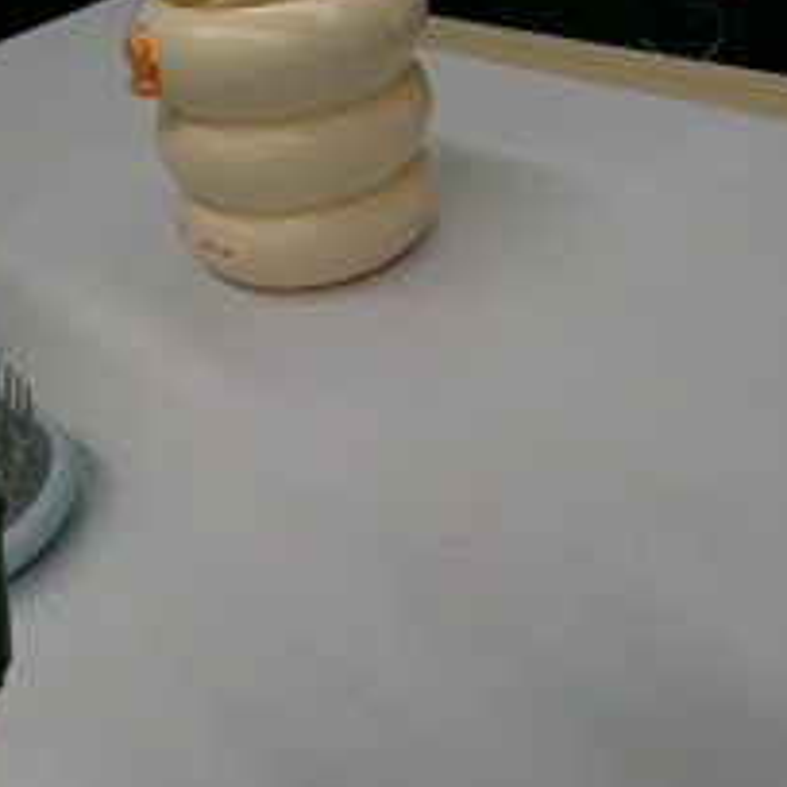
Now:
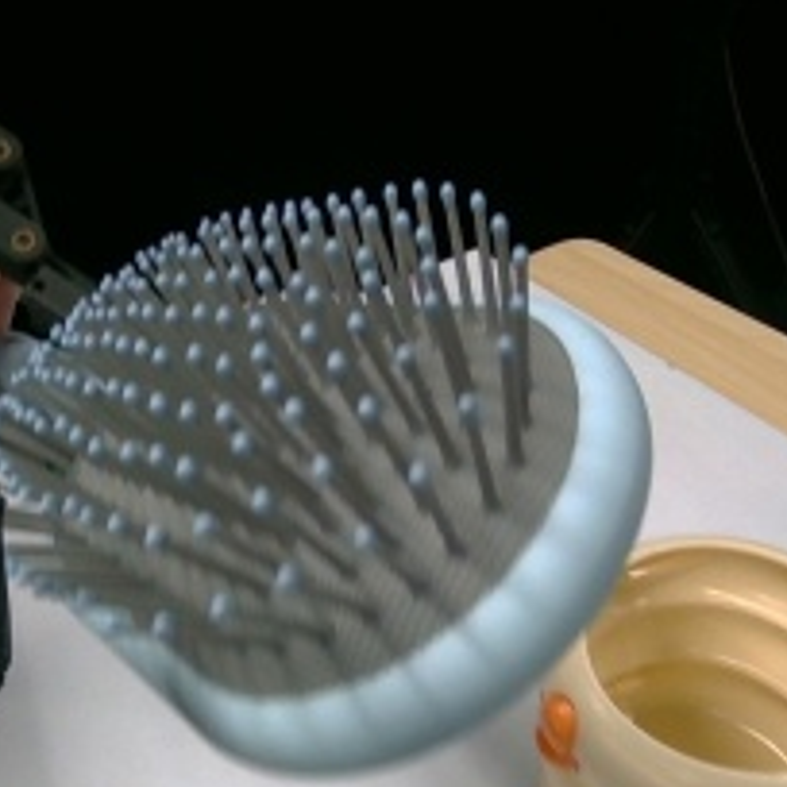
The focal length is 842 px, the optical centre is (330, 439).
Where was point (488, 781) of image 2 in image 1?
[145, 257]
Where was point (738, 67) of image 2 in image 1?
out of view
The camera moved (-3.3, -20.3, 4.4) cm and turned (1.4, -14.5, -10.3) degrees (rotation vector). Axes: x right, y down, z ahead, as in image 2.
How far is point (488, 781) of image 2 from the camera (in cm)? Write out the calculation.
Match in image 1: (145, 257)
Lens distortion: small
With the camera's turn undone = (145, 257) rotated by (-1.4, 14.5, 10.3) degrees = (393, 271)
Parallax in y = 271 − 781 = -510 px
Pixels from centre = 271 − 439 = -168 px
Depth = (focal length × move down − pixels from centre × move ahead) ÷ parallax = (842 × (-20.3) − (-168) × 4.4) ÷ (-510) = (-17092.6 − (-739.2)) ÷ (-510) = -16353.4 ÷ (-510) = 32.1 cm
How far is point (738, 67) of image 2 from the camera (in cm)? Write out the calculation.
Match in image 1: out of view, so can't triangulate
Estimated depth ≈ 127.0 cm
